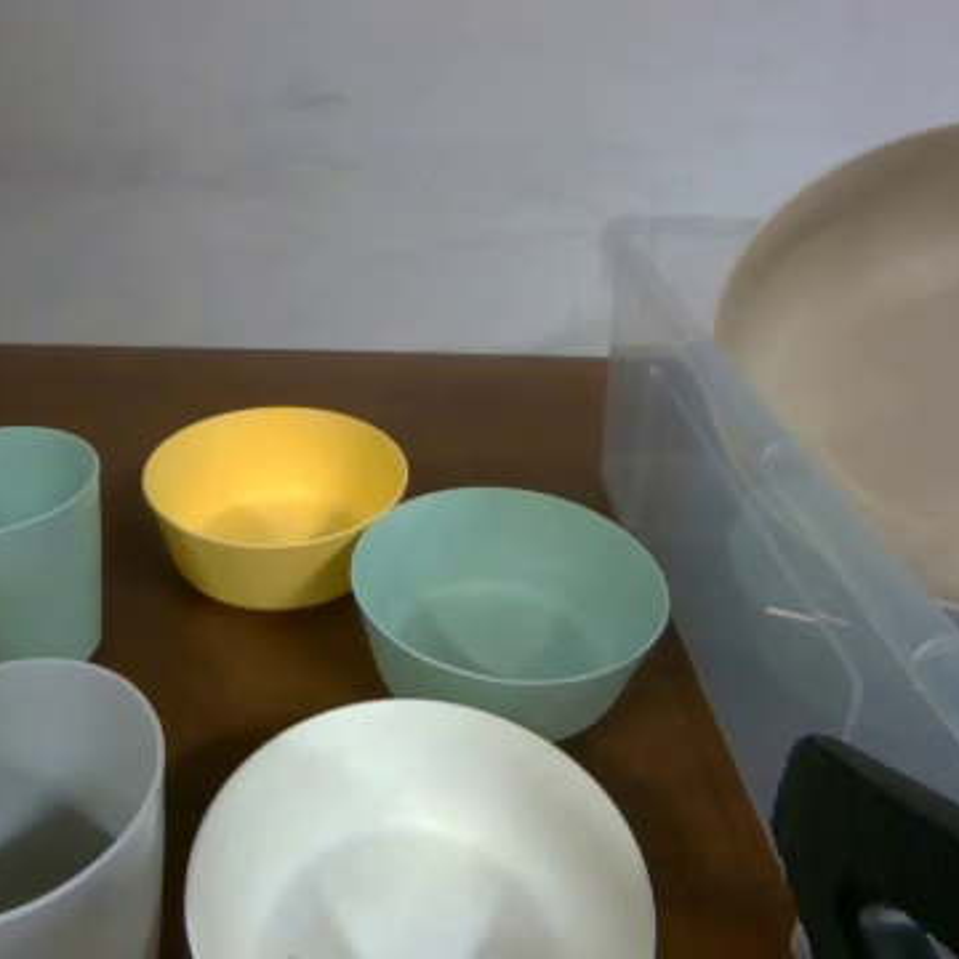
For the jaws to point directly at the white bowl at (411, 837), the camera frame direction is down.
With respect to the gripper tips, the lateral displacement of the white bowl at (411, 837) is one centimetre right.
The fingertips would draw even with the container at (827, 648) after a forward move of twelve centimetres.
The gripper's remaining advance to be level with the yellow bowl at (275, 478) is thirty-three centimetres.
